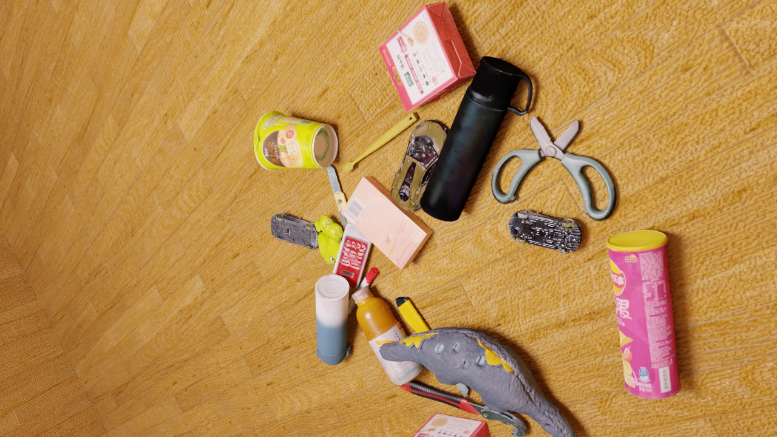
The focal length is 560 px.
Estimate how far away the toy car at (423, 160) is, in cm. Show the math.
Edge pixels: (434, 120), (402, 207)
Real size across the line of sight ≈ 15.0 cm
Size in the image = √((434 − 402)² + (207 − 120)²) = 93 px
Distance from the camera = focal length × real size ÷ size in the image = 560 × 15.0 ÷ 93 = 90.3 cm
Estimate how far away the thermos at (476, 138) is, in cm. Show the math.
Edge pixels: (514, 65), (441, 220)
Real size across the line of sight ≈ 25.0 cm
Size in the image = √((514 − 441)² + (220 − 65)²) = 171 px
Distance from the camera = focal length × real size ÷ size in the image = 560 × 25.0 ÷ 171 = 81.9 cm
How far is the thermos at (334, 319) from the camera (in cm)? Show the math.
Edge pixels: (332, 274), (332, 365)
Real size across the line of sight ≈ 18.0 cm
Size in the image = 365 − 274 = 91 px
Distance from the camera = focal length × real size ÷ size in the image = 560 × 18.0 ÷ 91 = 110.8 cm
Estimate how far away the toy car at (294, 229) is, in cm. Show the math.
Edge pixels: (270, 222), (317, 237)
Real size across the line of sight ≈ 10.0 cm
Size in the image = √((317 − 270)² + (237 − 222)²) = 49 px
Distance from the camera = focal length × real size ÷ size in the image = 560 × 10.0 ÷ 49 = 114.3 cm
